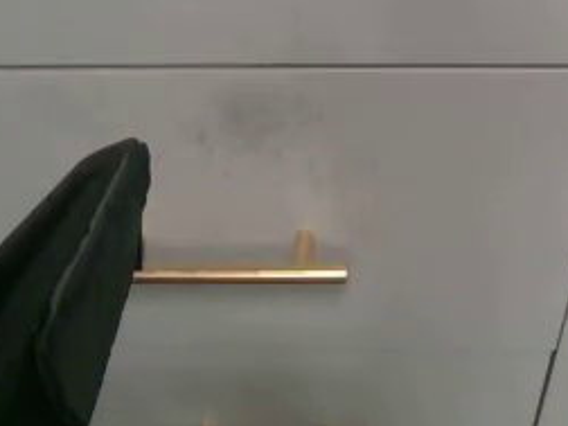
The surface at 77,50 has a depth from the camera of 332 millimetres.
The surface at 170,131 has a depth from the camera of 362 millimetres.
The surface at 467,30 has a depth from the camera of 304 millimetres.
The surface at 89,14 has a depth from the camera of 317 millimetres.
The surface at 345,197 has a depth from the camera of 388 millimetres.
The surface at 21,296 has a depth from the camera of 89 millimetres.
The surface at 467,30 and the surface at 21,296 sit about 256 millimetres from each other.
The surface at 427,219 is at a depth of 397 millimetres.
